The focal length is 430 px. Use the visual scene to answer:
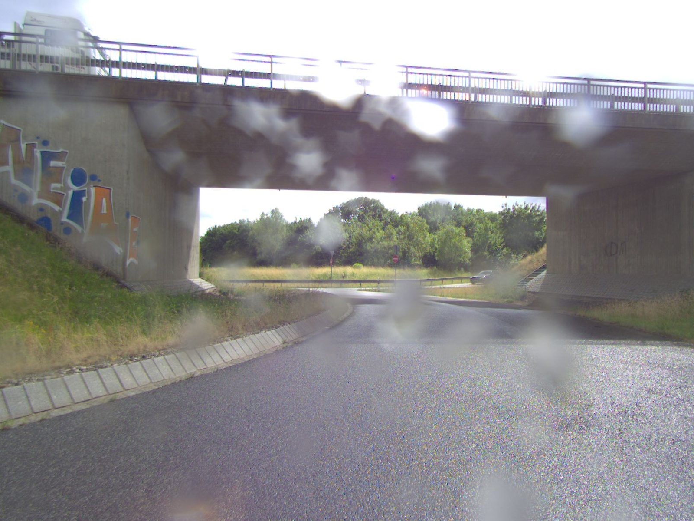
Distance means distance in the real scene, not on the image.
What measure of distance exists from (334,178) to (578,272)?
1418cm

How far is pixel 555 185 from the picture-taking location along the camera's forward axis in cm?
2228

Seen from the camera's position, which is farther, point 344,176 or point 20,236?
point 344,176

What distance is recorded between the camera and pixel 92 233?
481 inches

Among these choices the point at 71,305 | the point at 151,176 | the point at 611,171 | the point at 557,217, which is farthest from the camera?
the point at 557,217

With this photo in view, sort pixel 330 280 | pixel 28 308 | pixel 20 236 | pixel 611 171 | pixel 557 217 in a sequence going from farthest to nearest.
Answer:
pixel 330 280, pixel 557 217, pixel 611 171, pixel 20 236, pixel 28 308

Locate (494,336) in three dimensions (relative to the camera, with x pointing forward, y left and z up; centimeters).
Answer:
(887, -305, -150)

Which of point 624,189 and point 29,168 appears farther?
point 624,189

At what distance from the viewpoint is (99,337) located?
246 inches

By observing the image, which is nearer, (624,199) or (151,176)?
(151,176)

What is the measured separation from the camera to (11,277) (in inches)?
327

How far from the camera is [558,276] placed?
24456mm

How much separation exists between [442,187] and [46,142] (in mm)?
17621

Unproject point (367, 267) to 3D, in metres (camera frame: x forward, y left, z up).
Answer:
(55.06, -2.67, -0.83)

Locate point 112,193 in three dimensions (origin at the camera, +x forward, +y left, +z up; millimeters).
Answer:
(12303, 6801, 1849)

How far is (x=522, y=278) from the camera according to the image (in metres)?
27.7

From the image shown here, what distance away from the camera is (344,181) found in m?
21.1

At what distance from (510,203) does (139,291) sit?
3008 inches

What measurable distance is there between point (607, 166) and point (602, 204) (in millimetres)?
5545

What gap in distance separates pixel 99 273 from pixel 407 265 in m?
53.5

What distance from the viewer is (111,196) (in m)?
12.3

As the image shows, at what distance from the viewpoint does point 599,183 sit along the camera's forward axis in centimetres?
2155

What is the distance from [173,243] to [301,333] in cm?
1192
